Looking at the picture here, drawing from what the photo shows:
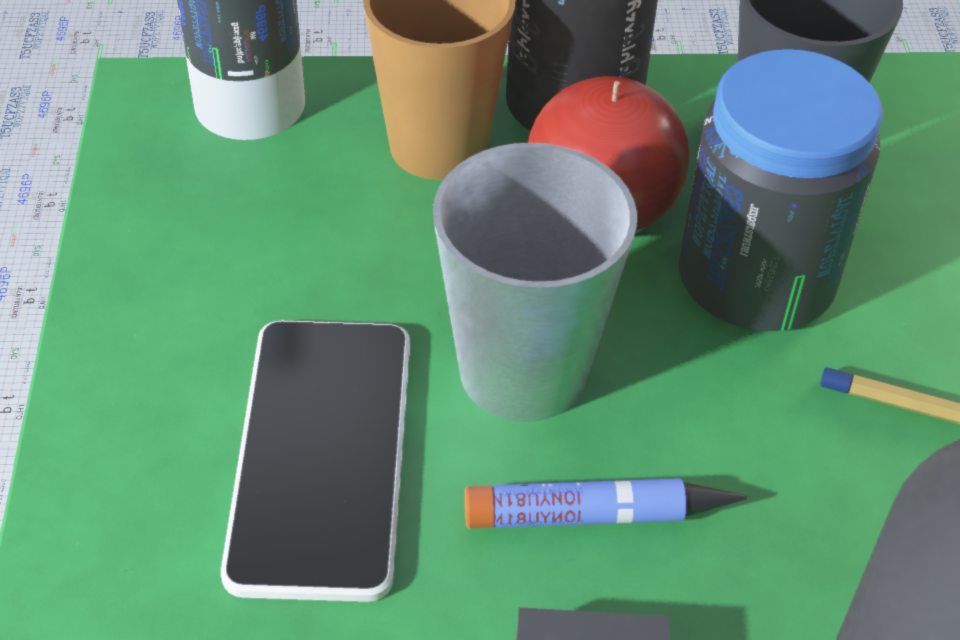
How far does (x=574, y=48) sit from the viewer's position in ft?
2.43

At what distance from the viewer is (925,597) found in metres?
0.34

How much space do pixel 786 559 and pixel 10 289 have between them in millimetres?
1412

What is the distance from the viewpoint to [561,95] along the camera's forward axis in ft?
2.35

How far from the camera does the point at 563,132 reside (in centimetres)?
69.8

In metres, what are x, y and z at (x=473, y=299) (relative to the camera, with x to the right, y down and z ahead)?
(-0.003, -0.008, 0.601)

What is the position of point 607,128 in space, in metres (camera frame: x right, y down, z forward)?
(0.060, -0.090, 0.691)

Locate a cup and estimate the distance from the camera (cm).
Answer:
(438, 78), 70.6 cm

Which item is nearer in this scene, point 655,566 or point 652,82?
point 655,566

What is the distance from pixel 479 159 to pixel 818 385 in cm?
19.4

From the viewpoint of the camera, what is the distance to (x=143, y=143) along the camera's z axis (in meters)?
0.78

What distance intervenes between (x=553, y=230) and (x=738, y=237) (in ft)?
0.27

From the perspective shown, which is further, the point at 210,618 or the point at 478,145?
the point at 478,145

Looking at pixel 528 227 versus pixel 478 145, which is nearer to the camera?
pixel 528 227

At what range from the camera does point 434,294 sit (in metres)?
0.72

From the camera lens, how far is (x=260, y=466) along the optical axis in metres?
0.64

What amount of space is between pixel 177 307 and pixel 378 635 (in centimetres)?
20.3

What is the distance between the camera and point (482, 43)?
696mm

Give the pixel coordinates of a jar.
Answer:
(779, 188)
